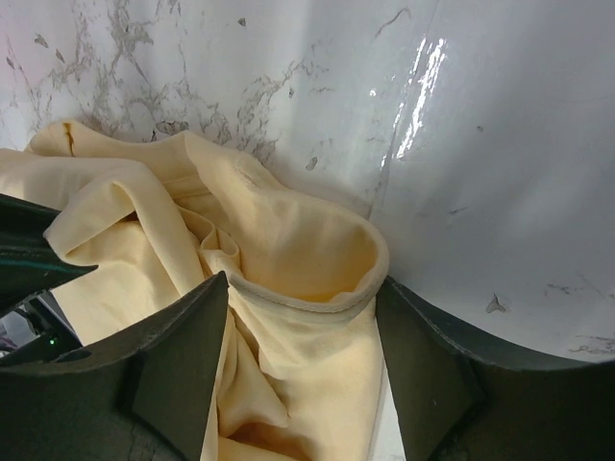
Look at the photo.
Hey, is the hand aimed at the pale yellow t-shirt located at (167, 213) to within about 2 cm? no
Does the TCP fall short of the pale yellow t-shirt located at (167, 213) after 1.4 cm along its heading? yes
